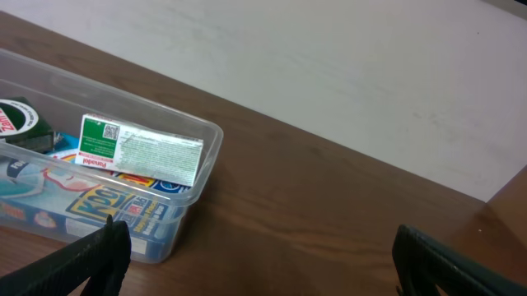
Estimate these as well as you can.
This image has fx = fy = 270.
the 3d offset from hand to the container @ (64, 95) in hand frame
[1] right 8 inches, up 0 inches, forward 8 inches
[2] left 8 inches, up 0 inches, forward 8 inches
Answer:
[2] left 8 inches, up 0 inches, forward 8 inches
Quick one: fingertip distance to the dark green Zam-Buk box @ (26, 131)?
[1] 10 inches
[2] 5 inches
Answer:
[1] 10 inches
